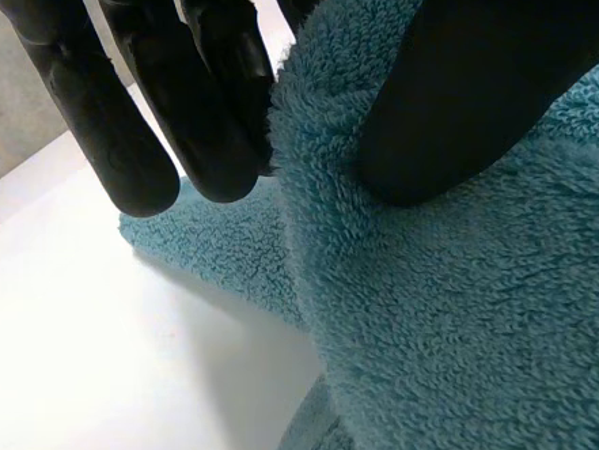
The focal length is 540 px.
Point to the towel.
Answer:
(501, 352)

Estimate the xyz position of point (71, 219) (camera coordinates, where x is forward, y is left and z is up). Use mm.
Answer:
(401, 174, 4)

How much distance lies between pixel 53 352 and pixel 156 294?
0.07m

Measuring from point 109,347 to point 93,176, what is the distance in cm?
22.4

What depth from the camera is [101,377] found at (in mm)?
245

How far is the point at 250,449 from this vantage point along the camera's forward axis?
7.00 inches

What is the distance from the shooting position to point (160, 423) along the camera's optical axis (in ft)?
0.67

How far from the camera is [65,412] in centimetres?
23.9

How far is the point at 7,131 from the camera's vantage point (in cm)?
58.0

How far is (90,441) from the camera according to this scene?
217 mm

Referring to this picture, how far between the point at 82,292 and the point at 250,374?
0.16 m

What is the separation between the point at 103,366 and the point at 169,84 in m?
0.17

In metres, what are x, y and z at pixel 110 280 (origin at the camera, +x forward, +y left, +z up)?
(0.305, 0.109, -0.032)

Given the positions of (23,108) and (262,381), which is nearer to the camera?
(262,381)

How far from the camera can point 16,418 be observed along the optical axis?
25.5cm

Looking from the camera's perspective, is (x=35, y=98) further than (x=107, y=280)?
Yes

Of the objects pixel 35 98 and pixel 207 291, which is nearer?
pixel 207 291

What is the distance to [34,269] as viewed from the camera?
368 millimetres
